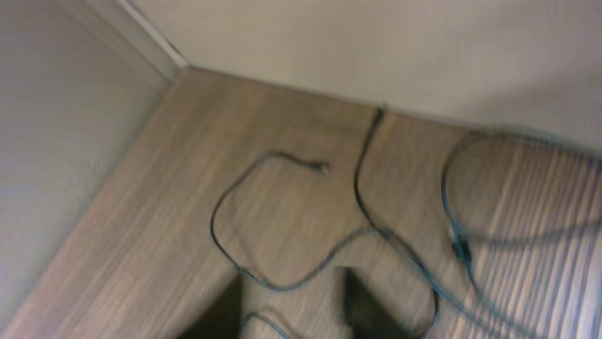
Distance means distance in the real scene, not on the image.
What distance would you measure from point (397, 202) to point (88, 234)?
16.92 inches

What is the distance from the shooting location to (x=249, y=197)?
0.363 m

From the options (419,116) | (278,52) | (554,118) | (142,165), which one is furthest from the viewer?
(142,165)

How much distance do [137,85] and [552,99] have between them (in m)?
0.526

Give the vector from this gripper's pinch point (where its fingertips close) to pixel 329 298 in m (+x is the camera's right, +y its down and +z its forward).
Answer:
(0.030, 0.087, 0.189)

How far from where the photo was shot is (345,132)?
35.1cm

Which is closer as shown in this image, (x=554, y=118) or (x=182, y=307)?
(x=554, y=118)

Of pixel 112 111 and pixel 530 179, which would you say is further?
pixel 112 111

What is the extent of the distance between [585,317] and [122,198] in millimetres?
518

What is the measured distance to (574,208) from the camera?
244 millimetres

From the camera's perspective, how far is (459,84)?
266 millimetres

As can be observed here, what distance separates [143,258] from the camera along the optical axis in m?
0.385

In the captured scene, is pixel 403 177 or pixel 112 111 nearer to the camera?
pixel 403 177

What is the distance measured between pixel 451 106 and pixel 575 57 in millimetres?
108

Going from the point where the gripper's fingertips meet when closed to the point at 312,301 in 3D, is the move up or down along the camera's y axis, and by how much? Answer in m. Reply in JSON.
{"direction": "down", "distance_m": 0.091}

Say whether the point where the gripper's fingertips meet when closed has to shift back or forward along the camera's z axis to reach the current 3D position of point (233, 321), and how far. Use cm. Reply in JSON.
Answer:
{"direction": "back", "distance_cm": 1.8}

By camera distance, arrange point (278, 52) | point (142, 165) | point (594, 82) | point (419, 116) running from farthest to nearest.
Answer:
point (142, 165) → point (278, 52) → point (419, 116) → point (594, 82)

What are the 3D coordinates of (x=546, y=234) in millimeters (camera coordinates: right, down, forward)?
(201, 53, 244)

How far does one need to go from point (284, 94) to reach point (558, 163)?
300 mm

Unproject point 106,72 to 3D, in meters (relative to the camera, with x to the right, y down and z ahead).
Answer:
(-0.281, -0.141, 0.445)

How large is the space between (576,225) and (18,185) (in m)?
0.614

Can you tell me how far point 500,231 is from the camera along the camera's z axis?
0.839 ft

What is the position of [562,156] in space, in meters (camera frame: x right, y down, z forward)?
(0.229, -0.010, 0.262)

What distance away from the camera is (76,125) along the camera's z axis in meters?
0.435

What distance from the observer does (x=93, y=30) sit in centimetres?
41.5

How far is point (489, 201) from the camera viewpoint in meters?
0.268

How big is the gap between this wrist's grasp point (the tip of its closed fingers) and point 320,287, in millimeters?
213
